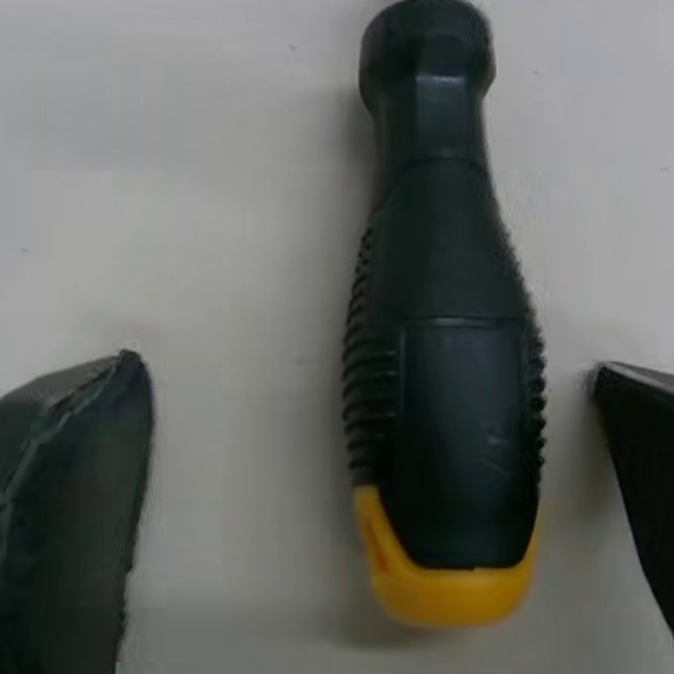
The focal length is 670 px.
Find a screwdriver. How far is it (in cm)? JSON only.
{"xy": [441, 415], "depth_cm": 8.0}
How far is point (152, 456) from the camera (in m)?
0.098
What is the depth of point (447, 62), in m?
0.096
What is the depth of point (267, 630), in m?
0.090
